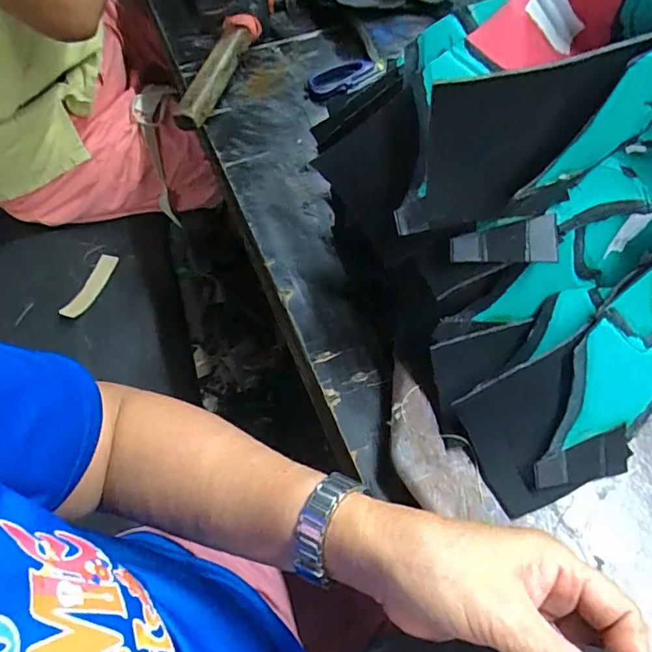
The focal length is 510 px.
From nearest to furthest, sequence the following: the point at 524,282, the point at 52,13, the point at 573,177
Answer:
the point at 573,177 → the point at 524,282 → the point at 52,13

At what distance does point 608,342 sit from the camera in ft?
1.027

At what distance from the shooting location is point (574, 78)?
249 mm

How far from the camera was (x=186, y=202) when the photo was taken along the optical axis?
80.9cm

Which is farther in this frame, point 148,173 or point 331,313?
point 148,173

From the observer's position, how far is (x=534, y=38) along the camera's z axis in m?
0.315

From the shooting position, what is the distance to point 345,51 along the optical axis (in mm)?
572

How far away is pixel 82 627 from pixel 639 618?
232 millimetres

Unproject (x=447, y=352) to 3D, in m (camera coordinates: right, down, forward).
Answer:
(0.083, 0.018, 0.347)

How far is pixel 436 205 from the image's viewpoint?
1.002ft

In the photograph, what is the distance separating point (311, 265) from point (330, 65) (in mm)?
274

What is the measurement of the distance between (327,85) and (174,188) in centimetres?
33.5

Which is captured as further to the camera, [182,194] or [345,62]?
[182,194]

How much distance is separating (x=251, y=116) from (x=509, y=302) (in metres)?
0.364

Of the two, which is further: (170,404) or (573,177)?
(170,404)

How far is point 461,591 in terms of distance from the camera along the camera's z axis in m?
0.218

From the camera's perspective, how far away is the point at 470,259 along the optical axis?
1.028 ft

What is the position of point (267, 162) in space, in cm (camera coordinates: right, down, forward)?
(-5.9, -16.5, 51.0)

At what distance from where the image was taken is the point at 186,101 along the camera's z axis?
1.769 ft

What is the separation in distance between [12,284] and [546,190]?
73.2 centimetres

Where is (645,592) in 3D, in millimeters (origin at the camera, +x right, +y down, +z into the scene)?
(185, 154, 292)

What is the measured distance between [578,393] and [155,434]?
0.262 m

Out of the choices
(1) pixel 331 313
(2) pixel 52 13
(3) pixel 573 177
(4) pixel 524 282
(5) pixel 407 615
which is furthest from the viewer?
(2) pixel 52 13
